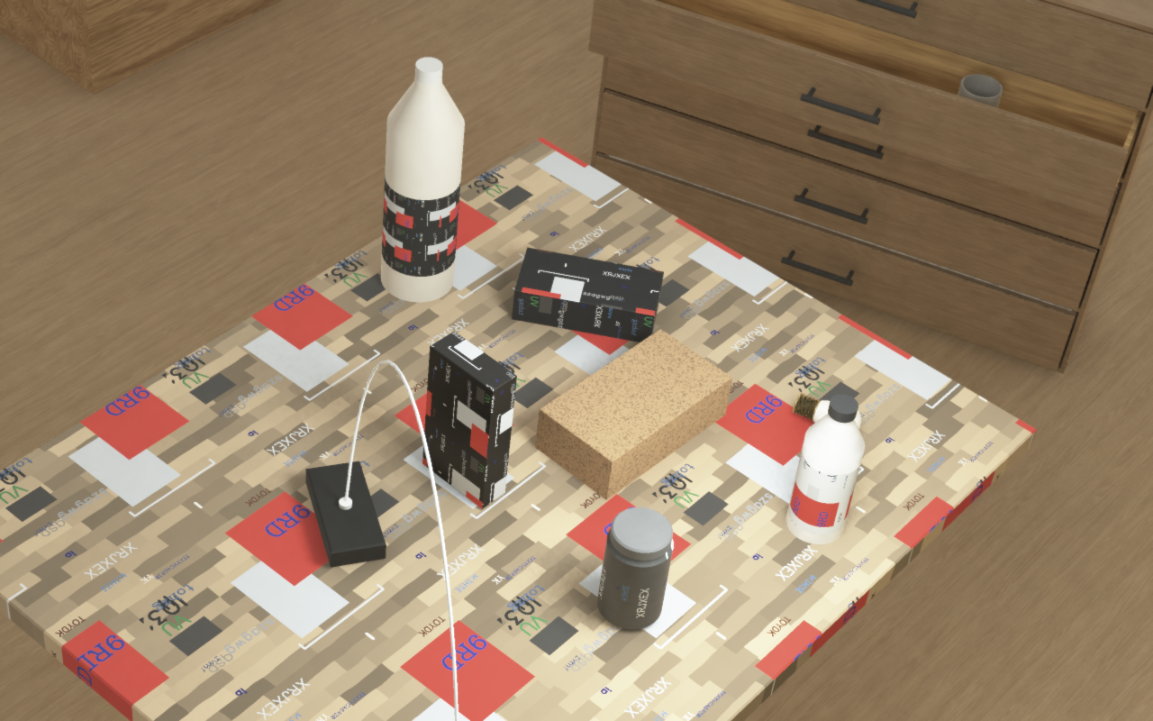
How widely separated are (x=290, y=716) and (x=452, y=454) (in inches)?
14.08

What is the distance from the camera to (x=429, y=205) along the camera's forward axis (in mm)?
2425

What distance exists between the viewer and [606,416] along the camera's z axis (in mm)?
2319

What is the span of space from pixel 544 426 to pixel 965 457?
0.49 metres

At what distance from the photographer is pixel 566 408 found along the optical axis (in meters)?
2.32

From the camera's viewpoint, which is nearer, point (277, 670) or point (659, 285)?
point (277, 670)

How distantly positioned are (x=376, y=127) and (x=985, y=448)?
182.7 cm

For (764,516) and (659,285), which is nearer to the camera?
(764,516)

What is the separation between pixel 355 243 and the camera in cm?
369.9

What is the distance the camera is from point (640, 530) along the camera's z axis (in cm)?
211.4

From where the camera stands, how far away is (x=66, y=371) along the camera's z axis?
3394 millimetres

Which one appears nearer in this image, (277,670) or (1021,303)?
(277,670)

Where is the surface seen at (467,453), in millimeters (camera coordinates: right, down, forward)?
(-117, 99, 2251)

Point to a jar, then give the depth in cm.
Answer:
(635, 568), 210.6 cm

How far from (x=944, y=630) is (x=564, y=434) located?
1073 millimetres

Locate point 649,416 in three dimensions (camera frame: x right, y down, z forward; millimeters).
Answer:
(81, 62, 2326)

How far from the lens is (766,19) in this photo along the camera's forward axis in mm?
3509

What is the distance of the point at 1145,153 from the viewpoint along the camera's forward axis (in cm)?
412.6
